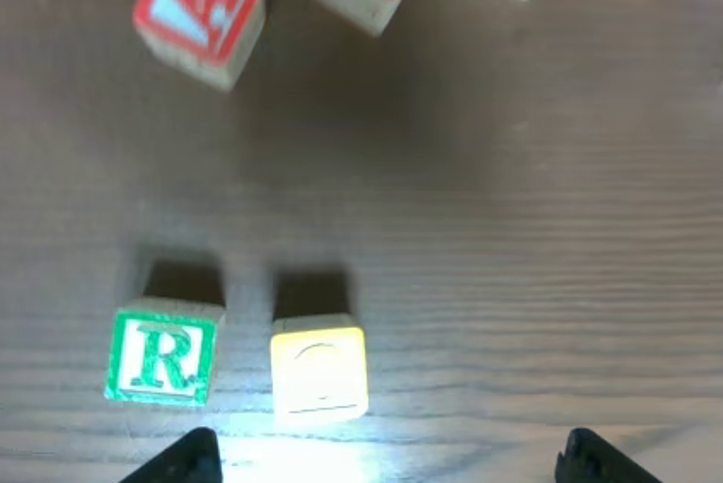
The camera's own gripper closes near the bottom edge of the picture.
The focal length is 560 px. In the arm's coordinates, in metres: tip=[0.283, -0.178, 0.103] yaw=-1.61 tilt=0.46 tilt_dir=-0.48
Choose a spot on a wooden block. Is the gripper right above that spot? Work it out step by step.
Wooden block: pixel (319, 343)
Going straight down, the gripper lands at: (327, 359)
Error right in the image ≈ -0.002 m
Error up in the image ≈ 0.005 m
Image right, in the arm's axes = (cos(yaw), sin(yaw)) = (cos(-1.61), sin(-1.61)) = (-0.039, -0.999)
Image up, in the arm's axes = (-sin(yaw), cos(yaw)) = (0.999, -0.039)
Move = error right × image right + error up × image up = -0.002 × (-0.039, -0.999) + 0.005 × (0.999, -0.039) = (0.005, 0.002) m
Target = tip + move = (0.283, -0.178) + (0.005, 0.002) = (0.288, -0.176) m
Distance to move = √(0.005² + 0.002²) = 0.005 m
Lined up (within 0.02 m)? 0.005 < 0.02, so yes
